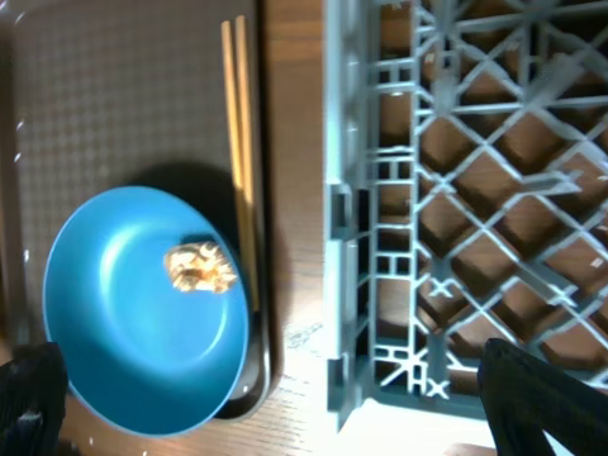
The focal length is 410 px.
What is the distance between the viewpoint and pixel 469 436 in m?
0.277

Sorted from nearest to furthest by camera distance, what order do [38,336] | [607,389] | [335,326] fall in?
[335,326] < [607,389] < [38,336]

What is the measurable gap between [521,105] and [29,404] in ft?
0.962

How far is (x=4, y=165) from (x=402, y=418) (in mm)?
457

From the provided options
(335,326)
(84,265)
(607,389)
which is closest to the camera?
(335,326)

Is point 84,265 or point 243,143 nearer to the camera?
point 243,143

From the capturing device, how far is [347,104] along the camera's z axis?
0.226m

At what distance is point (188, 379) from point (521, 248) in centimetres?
28.2

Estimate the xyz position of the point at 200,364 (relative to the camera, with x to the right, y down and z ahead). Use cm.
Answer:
(-9.1, 11.9, 35.4)

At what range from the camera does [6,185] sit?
41.9 cm

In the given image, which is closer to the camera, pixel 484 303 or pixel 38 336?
pixel 484 303

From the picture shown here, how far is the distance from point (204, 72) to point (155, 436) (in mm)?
300

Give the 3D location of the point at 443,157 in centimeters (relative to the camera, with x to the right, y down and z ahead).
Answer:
(9.8, -5.0, 29.6)

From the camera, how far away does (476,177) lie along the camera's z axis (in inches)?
11.39

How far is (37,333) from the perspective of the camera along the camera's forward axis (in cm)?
41.8

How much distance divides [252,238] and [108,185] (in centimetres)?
15.9

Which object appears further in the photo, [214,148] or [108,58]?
[108,58]

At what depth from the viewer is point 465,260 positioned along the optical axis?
0.294 m

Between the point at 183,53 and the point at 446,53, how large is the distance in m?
0.213

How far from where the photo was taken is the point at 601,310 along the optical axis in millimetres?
274

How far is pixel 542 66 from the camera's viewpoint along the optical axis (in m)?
0.264

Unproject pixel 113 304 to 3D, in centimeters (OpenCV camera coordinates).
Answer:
(-18.0, 7.2, 37.7)

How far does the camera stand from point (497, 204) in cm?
28.7
